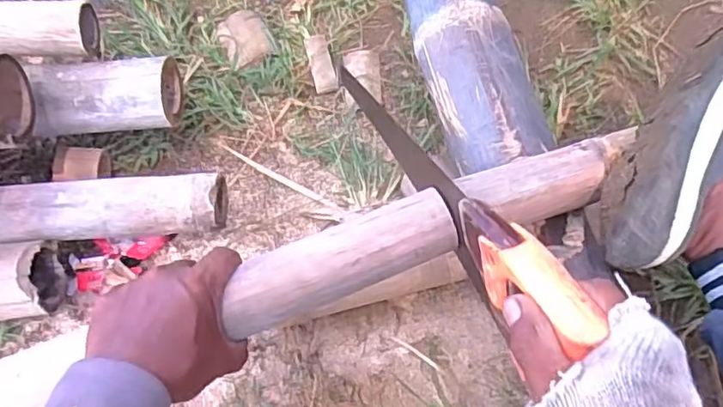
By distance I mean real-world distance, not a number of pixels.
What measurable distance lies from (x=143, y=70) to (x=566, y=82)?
520 mm

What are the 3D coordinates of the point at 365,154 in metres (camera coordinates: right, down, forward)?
(0.005, -0.059, 0.726)

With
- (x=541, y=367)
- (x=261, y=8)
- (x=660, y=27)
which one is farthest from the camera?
(x=261, y=8)

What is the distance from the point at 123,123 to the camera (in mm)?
664

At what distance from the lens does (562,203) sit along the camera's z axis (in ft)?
1.61

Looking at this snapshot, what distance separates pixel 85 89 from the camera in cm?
65.3

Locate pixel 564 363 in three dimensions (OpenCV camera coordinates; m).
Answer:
(0.106, 0.084, 0.315)

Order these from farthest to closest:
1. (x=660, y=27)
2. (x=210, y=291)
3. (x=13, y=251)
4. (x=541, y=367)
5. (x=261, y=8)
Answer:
(x=261, y=8), (x=660, y=27), (x=13, y=251), (x=210, y=291), (x=541, y=367)

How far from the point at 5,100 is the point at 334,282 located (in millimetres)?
379

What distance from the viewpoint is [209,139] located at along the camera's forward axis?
0.80m

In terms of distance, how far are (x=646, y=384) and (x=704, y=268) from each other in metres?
0.20

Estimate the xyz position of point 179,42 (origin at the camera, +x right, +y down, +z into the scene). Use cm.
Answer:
(-26.1, -23.1, 86.5)

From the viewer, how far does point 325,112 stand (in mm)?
803

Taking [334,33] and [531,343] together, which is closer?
[531,343]

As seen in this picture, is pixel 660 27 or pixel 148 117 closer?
pixel 148 117

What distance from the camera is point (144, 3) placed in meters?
0.87

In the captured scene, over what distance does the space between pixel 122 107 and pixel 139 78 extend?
37 millimetres

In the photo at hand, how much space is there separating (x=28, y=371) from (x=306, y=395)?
238 millimetres

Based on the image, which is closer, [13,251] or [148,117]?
[13,251]

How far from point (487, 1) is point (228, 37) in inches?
15.96

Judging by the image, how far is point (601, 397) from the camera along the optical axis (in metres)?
0.29

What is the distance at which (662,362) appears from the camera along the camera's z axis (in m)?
0.29

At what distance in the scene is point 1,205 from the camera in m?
0.61
